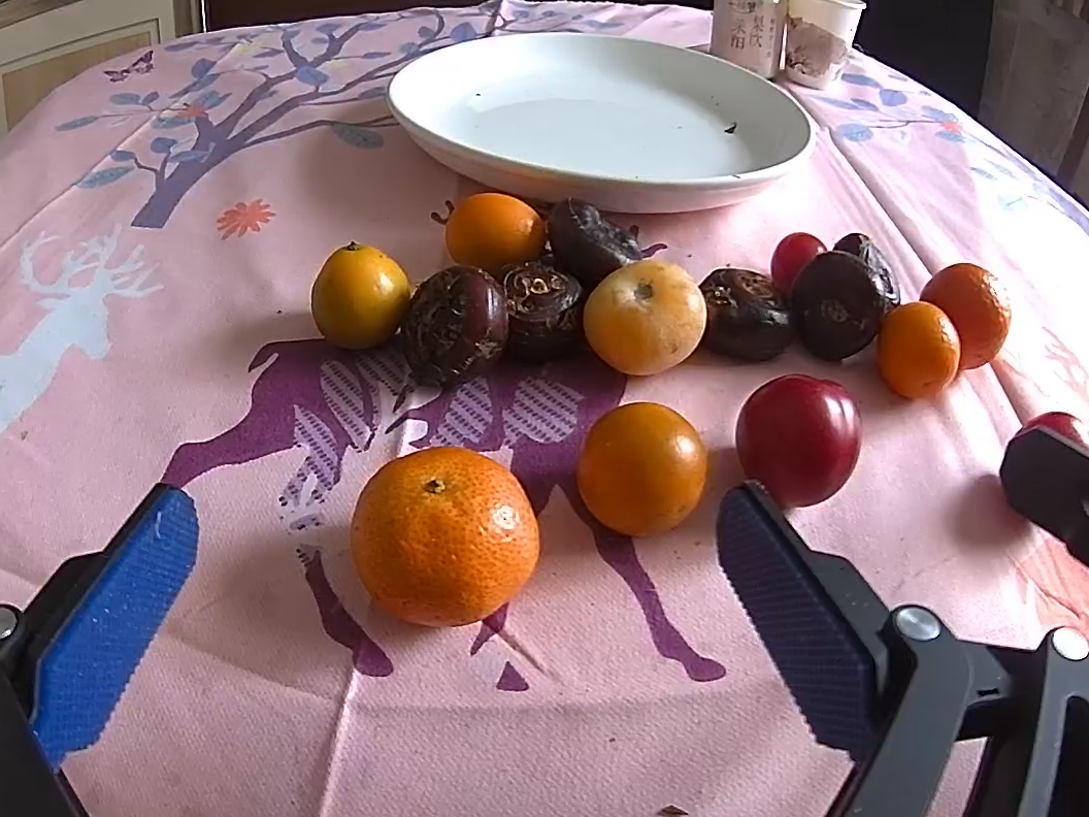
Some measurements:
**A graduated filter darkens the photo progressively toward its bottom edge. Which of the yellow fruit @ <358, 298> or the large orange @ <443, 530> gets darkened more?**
the large orange

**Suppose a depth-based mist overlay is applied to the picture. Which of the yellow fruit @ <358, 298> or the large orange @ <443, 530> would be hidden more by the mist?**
the yellow fruit

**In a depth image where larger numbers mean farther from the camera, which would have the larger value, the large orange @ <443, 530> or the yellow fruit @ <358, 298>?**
the yellow fruit

